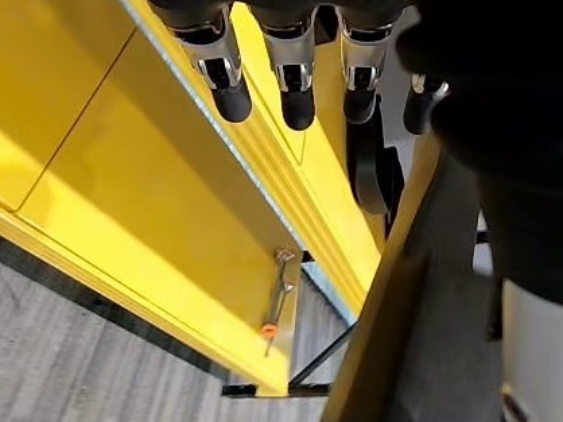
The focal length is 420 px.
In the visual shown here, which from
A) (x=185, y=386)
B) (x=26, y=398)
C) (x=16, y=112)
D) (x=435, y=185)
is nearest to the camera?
(x=435, y=185)

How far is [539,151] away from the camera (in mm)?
48

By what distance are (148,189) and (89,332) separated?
289 millimetres

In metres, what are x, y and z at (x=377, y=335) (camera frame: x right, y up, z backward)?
(0.024, -0.031, -0.105)

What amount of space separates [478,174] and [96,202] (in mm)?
579

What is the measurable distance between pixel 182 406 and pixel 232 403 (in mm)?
185

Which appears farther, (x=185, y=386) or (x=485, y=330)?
(x=185, y=386)

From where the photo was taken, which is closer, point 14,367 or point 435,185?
point 435,185

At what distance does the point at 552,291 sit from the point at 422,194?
74mm

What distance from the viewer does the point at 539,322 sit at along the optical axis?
0.202ft

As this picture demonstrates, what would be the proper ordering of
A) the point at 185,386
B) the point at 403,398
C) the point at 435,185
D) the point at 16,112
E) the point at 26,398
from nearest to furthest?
the point at 403,398 → the point at 435,185 → the point at 16,112 → the point at 26,398 → the point at 185,386

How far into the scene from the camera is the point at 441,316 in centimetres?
10.8

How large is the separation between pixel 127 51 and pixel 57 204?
259 millimetres

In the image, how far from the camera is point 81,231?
548 mm

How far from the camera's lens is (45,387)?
678 mm

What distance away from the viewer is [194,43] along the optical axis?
0.134 metres

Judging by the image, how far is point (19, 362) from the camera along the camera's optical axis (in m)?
0.651

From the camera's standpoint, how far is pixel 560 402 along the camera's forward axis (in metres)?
0.065

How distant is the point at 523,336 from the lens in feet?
0.214

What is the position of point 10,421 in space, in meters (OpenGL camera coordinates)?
(-0.381, -0.297, -0.629)

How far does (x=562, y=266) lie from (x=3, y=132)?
0.548 meters

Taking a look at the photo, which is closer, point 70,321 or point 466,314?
point 466,314

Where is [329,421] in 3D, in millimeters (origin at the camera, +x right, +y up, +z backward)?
(11, -50, -99)
